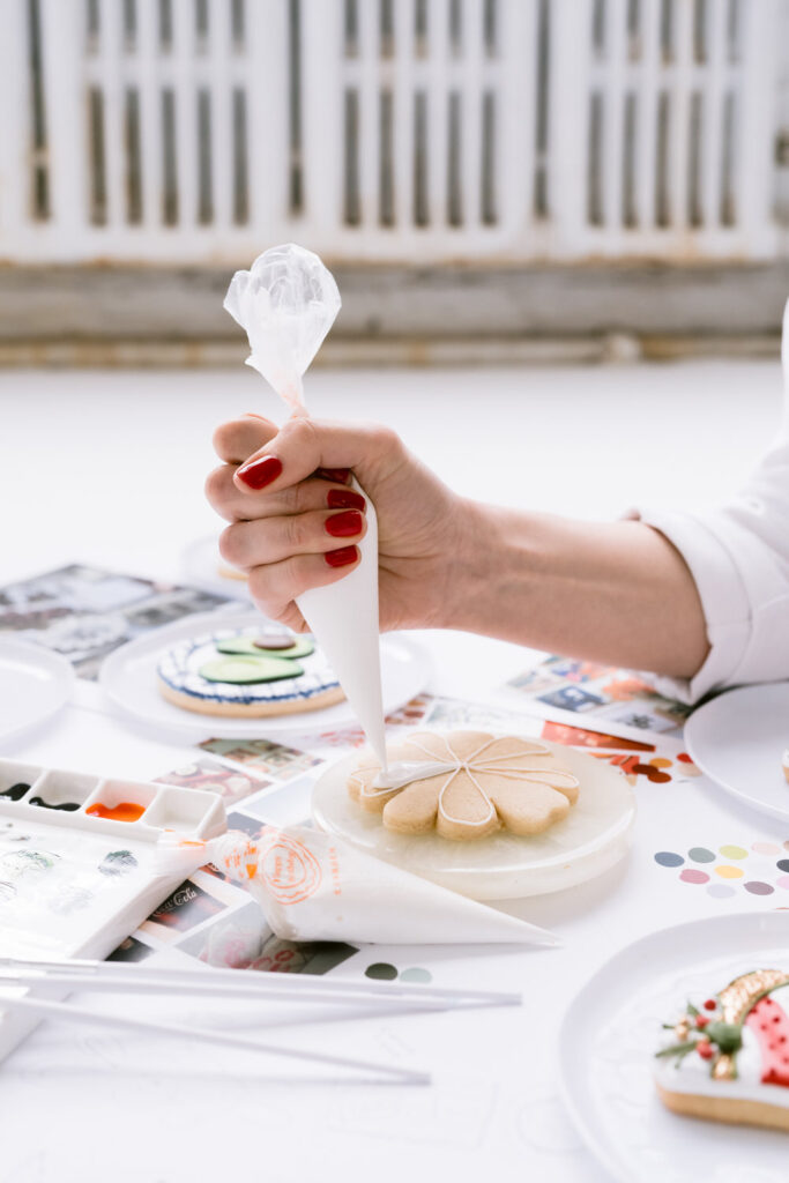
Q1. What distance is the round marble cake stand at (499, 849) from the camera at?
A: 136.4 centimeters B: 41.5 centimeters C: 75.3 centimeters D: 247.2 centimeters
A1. C

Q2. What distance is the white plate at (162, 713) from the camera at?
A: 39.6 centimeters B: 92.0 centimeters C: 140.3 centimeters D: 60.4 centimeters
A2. B

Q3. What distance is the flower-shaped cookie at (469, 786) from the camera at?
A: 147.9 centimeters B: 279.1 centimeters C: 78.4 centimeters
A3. C

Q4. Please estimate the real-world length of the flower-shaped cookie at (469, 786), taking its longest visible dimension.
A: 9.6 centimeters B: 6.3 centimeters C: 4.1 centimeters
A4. A

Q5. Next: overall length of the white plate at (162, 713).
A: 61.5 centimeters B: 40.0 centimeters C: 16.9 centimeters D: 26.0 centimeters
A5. C

